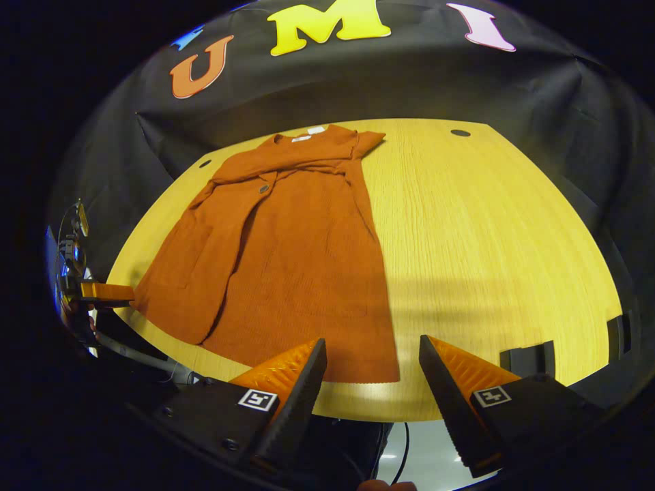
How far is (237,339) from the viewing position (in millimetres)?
199

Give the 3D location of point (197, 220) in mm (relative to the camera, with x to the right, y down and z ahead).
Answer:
(-262, -56, 378)

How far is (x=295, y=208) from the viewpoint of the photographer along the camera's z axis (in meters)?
0.328

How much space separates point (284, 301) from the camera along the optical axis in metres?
0.222

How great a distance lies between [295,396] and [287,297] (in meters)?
0.150

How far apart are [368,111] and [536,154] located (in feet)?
2.095

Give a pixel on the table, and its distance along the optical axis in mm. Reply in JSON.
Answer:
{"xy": [493, 224], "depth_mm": 221}

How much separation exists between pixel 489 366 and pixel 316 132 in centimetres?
68.0

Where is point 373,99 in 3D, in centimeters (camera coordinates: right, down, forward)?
(10.9, -50.3, 51.2)

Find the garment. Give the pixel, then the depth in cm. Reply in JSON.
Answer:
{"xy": [288, 259], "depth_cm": 26.1}

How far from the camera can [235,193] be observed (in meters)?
0.413

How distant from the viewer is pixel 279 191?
0.370 meters

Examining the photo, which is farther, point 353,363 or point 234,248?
point 234,248

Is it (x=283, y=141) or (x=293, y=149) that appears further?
(x=283, y=141)

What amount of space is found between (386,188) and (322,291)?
20.3cm

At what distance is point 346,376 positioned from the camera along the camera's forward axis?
15.6 cm

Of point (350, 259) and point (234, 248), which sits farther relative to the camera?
point (234, 248)

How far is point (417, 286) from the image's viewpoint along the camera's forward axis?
20.0 centimetres

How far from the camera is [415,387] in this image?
0.442 feet
